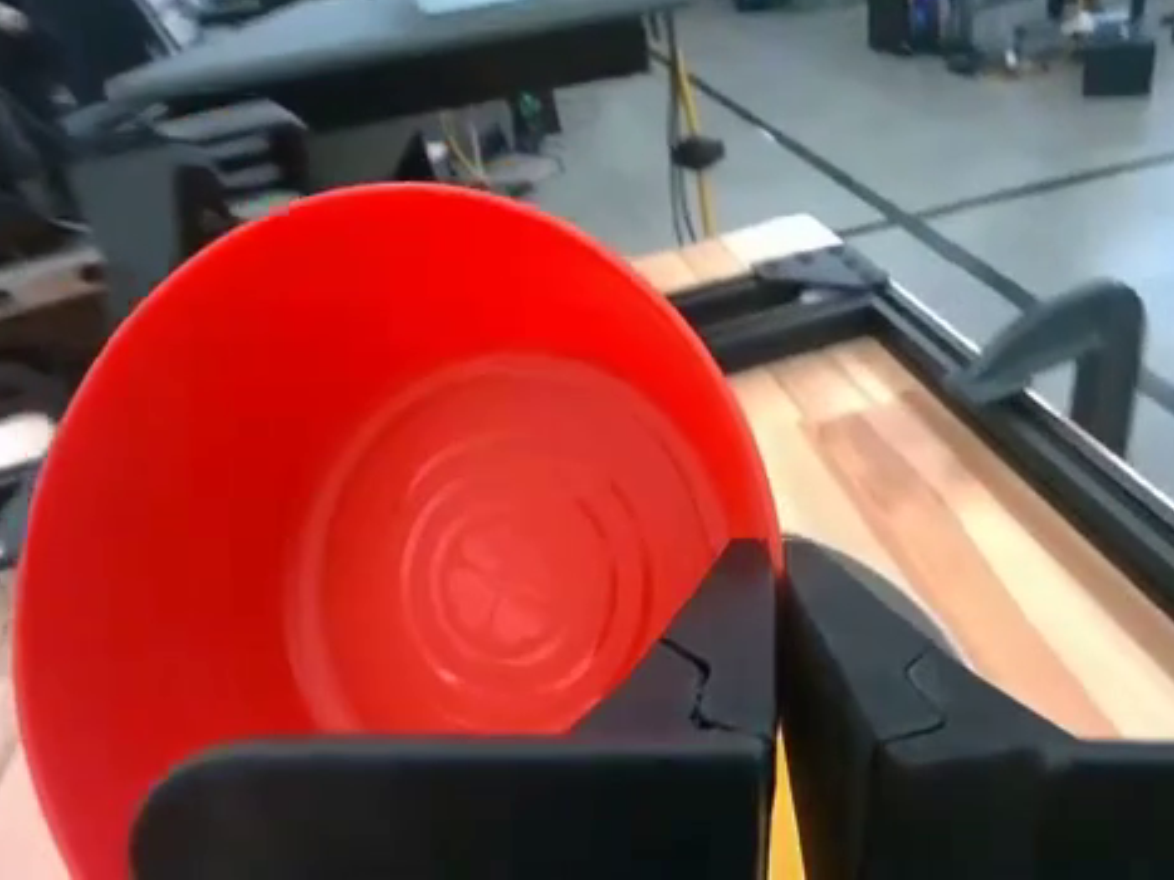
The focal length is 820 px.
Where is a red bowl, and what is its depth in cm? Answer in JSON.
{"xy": [400, 489], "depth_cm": 14.9}
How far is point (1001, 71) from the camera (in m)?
4.102
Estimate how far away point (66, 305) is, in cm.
21.2
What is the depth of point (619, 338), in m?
0.130
